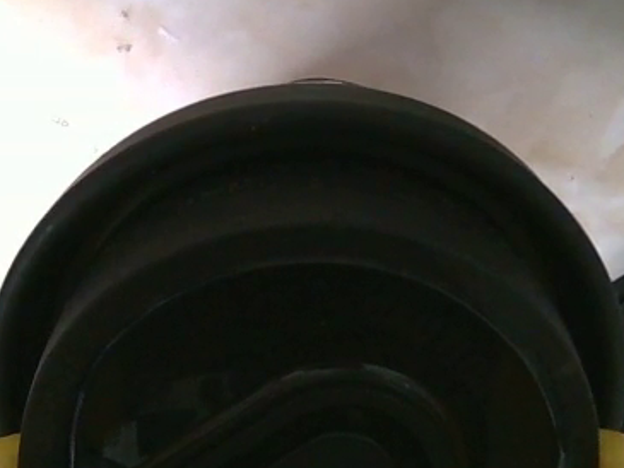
<question>Let me know the depth of pixel <358, 243>. [inches] Format: JSON</question>
<answer>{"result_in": 2.9}</answer>
<question>Compute the depth of pixel <318, 156> in camera coordinates. [inches] Format: JSON</question>
<answer>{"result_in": 3.4}</answer>
<question>How far back from the lens is pixel <21, 265> (inches)? Format: JSON</question>
<answer>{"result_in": 3.5}</answer>
<question>Which object lies further away from the lens, pixel <308, 5> or pixel <371, 140>? Format: JSON</question>
<answer>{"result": "pixel <308, 5>"}</answer>
